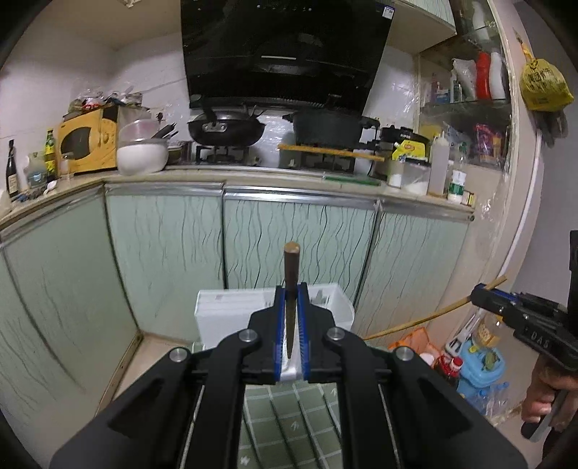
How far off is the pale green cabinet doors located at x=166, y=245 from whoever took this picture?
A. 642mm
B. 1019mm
A
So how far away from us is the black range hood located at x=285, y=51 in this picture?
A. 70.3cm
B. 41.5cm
A
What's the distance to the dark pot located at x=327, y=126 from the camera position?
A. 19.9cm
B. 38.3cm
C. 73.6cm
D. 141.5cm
C
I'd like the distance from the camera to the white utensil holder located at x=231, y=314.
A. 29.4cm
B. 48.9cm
A
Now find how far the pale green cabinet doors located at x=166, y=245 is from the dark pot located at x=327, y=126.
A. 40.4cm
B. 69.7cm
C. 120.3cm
B
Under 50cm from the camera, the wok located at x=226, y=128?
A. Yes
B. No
B
